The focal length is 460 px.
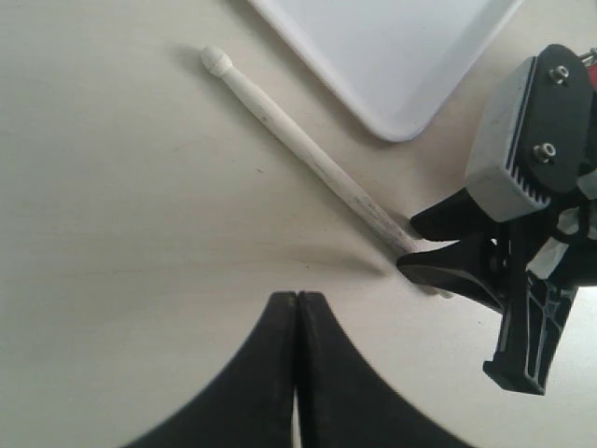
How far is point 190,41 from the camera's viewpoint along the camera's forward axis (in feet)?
0.895

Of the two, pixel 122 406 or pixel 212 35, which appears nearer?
pixel 122 406

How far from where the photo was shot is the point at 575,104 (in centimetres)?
18.7

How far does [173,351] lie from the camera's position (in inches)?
10.07

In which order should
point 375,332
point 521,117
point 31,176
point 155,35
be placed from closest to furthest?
point 521,117
point 31,176
point 155,35
point 375,332

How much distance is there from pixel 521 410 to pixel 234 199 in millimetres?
265

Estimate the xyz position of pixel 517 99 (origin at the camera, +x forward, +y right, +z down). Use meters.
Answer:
(0.188, 0.089, -0.042)

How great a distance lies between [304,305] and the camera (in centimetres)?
10.6

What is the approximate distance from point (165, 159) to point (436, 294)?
20.3 cm

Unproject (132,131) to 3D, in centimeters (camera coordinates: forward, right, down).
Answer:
(25.7, -9.1, -4.0)

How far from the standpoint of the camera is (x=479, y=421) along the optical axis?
328 millimetres

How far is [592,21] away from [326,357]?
1.471 ft

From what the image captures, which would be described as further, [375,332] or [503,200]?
[375,332]

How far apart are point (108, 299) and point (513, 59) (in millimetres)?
339

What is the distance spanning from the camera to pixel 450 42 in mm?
343

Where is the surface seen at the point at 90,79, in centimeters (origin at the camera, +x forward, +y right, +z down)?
(25.1, -11.2, -6.7)

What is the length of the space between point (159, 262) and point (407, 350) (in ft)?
0.568

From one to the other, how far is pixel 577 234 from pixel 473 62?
187mm

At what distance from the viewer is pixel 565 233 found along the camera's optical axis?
7.80 inches

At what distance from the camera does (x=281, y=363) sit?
82 millimetres

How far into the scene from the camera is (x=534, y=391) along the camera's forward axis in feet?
0.614

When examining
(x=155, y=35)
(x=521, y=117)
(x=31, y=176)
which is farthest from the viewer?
(x=155, y=35)

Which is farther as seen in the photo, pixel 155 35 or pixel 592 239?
pixel 155 35
